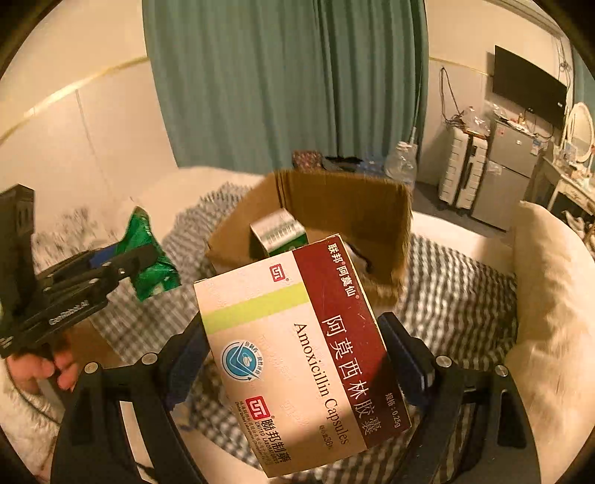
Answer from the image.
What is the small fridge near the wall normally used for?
It is normally used to keep food and drinks cold.
The green packet at pixel x=149, y=272 — depth? Roughly is fine.
16 centimetres
What is the direct line distance between the green packet at pixel x=149, y=272 and the cardboard box at pixel x=353, y=209? Roughly is fine.
37 centimetres
For this photo, is the cardboard box at pixel x=353, y=209 or pixel x=278, y=269 closer to the camera?
pixel x=278, y=269
Find the distance between pixel x=253, y=61 and the camera. Roughly is fine.
101 centimetres
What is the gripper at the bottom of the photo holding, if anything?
It is holding a white and dark red box labelled Amoxicillin Capsules.
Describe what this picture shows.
A gripper holds a medicine box above a bed with a checkered cover and an open cardboard box, while another gripper on the left holds a shiny green packet, with curtains, a small fridge and a wall-mounted screen in the background.
